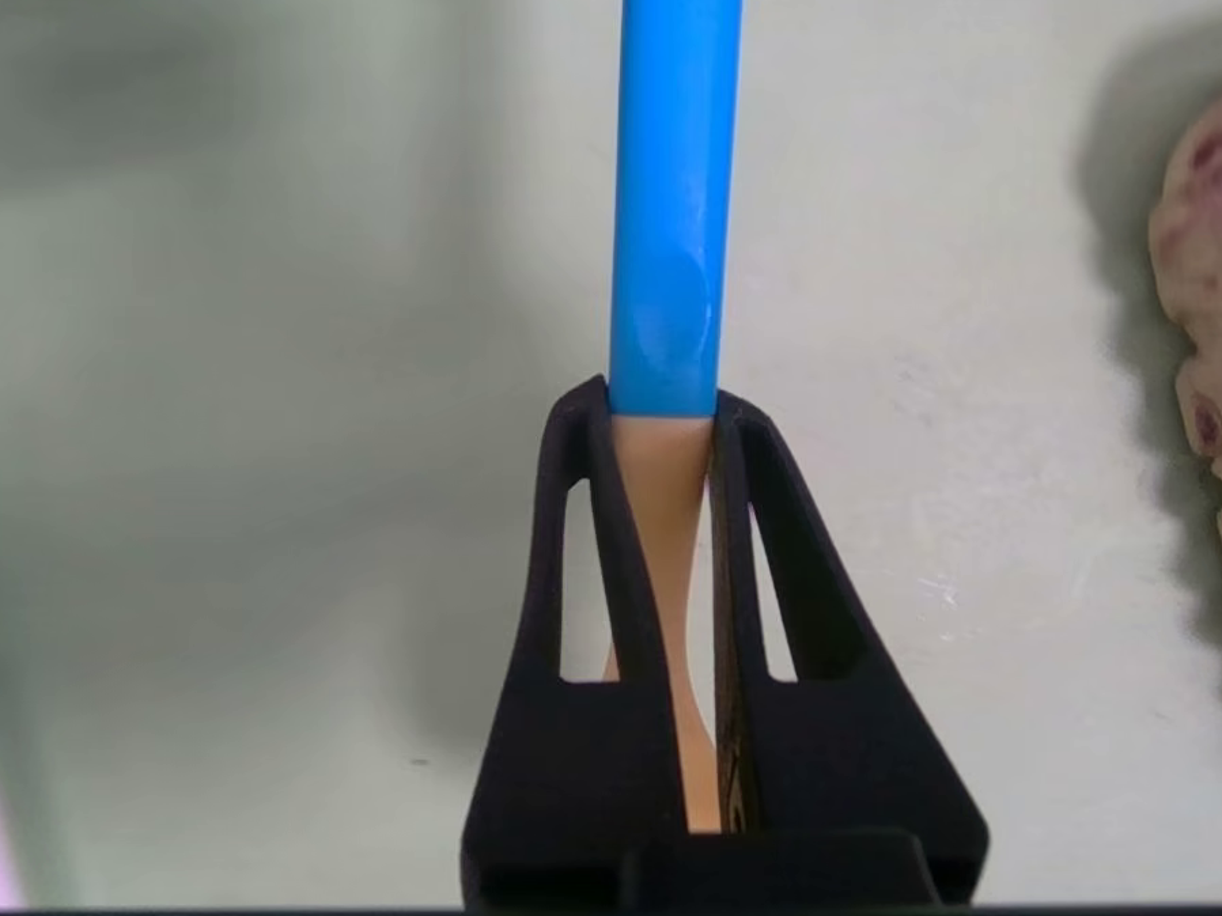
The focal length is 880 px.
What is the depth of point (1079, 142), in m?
0.181
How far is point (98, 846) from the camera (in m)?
0.198
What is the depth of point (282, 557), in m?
0.192
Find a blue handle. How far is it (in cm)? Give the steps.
Pixel: (659, 182)
Opposite edges: (615, 177), (729, 183)
Size in pixels = sqrt((729 - 615)**2 + (183 - 177)**2) = 114 px
Real size ~ 1.6 cm
Depth = focal length * real size / size in pixels = 880 * 1.6 / 114 = 12.4 cm
